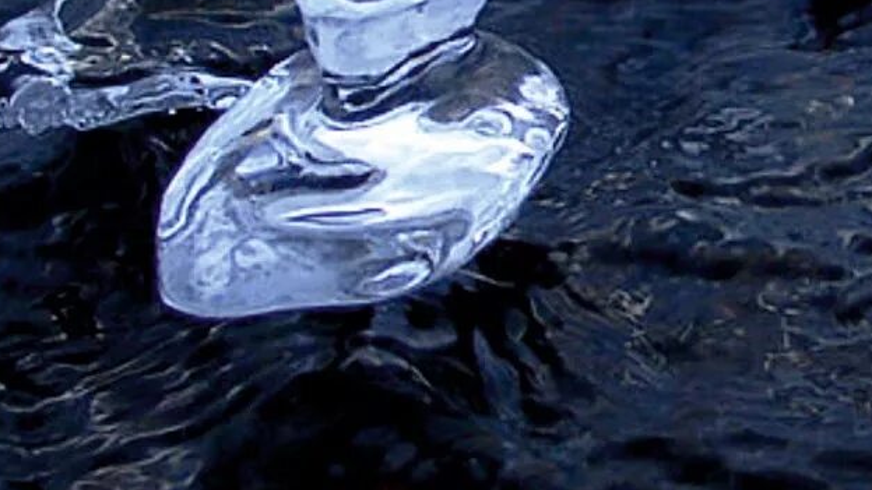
> Report the depth value at the rounded ice foot @ (355,182). (in inches)
I'd estimate 25.8 inches.
> What size is the rounded ice foot @ (355,182) along its longest edge (inches)?
Roughly 3.3 inches at its longest.
